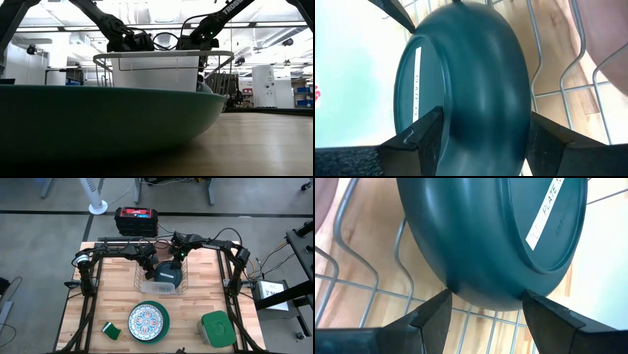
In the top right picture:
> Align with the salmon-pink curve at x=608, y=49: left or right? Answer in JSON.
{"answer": "right"}
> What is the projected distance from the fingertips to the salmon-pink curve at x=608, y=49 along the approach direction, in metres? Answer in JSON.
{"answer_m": 0.059}
